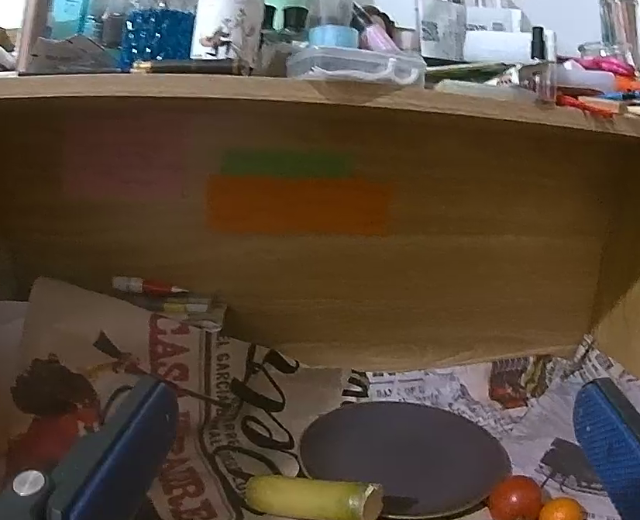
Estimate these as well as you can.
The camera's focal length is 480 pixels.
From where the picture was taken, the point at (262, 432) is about 0.48 meters away.
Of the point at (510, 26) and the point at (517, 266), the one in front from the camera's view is the point at (510, 26).
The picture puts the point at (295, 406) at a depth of 0.51 meters.
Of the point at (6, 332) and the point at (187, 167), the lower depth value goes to the point at (6, 332).
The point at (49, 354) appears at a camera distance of 0.38 meters.
